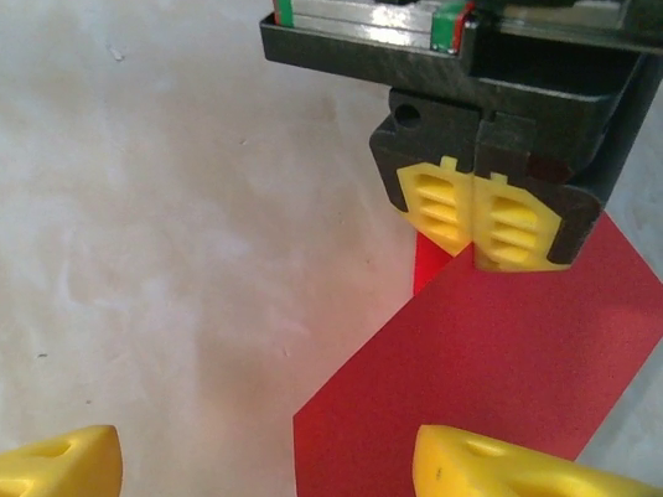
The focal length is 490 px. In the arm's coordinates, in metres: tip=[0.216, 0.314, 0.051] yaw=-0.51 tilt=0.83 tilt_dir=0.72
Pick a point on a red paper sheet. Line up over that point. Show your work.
Red paper sheet: pixel (523, 360)
Spot straight below the gripper: (214, 444)
Offset right in the image ≈ 0.106 m
Offset up in the image ≈ 0.026 m
Image right, in the arm's axes = (cos(yaw), sin(yaw)) = (cos(-0.51), sin(-0.51)) = (0.873, -0.488)
Image up, in the arm's axes = (-sin(yaw), cos(yaw)) = (0.488, 0.873)
Move = offset right · image right + offset up · image up = 0.106 · (0.873, -0.488) + 0.026 · (0.488, 0.873) = (0.105, -0.029) m
Target = tip + move = (0.216, 0.314) + (0.105, -0.029) = (0.321, 0.285) m
Distance to move = √(0.105² + (-0.029)²) = 0.109 m
Lined up to begin with (within 0.02 m)? 0.109 ≥ 0.02, so no
